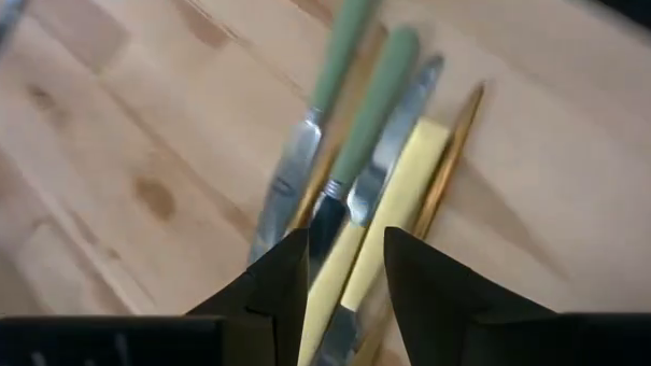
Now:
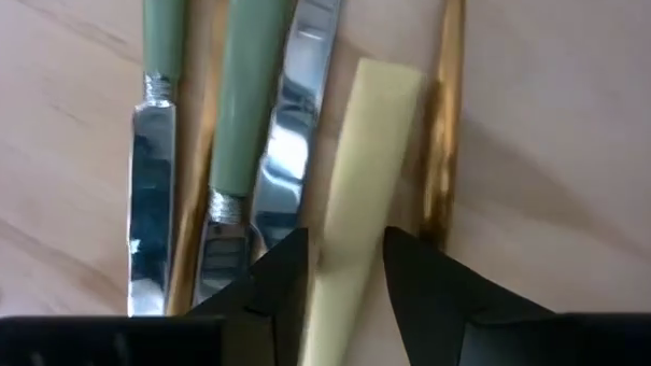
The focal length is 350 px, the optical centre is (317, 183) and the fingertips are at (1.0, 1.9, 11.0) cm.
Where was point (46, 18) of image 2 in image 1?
[257, 63]
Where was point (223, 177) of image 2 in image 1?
[338, 175]
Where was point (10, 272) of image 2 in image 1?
[184, 199]
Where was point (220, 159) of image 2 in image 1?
[339, 165]
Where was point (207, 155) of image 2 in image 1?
[330, 161]
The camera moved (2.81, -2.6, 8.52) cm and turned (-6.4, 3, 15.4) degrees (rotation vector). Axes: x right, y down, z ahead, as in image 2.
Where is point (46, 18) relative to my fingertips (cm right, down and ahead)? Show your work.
Same point in image 1: (257, 63)
Lens distortion: small
Without the rotation = (257, 63) rotated by (6.4, -3, -15.4) degrees = (198, 40)
Shift in x = 198 - 46 = 152 px
Pixels from centre = 198 - 317 = -119 px
Depth = (focal length * move right - pixels from centre * move ahead) / shift = (350 * 2.81 - (-119) * 8.52) / 152 = (983.5 - (-1013.88)) / 152 = 1997.38 / 152 = 13.1 cm
Right of the camera ≈ -10.3 cm
Down from the camera ≈ -6.3 cm
Offset = (right, down, depth) - fingertips = (-10.3, -6.3, 13.1) - (1.0, 1.9, 11.0) = (-11.3, -8.2, 2.1) cm
If I closed now, would that point be between the fingertips? no
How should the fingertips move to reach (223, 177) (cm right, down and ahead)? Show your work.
Same point in image 1: (338, 175)
Lens distortion: small
Without the rotation = (338, 175) rotated by (6.4, -3, -15.4) degrees = (312, 133)
Shift in x = 312 - 223 = 89 px
Pixels from centre = 312 - 317 = -5 px
Depth = (focal length * move right - pixels from centre * move ahead) / shift = (350 * 2.81 - (-5) * 8.52) / 89 = (983.5 - (-42.6)) / 89 = 1026.1 / 89 = 11.5 cm
Right of the camera = (x - centre x) * depth / focal length = (223 - 317) * 11.5 / 350 = -3.1 cm
Down from the camera = (y - centre y) * depth / focal length = (177 - 183) * 11.5 / 350 = -0.2 cm
Offset = (right, down, depth) - fingertips = (-3.1, -0.2, 11.5) - (1.0, 1.9, 11.0) = (-4.1, -2.1, 0.5) cm
If I closed now, would that point be between the fingertips? maybe
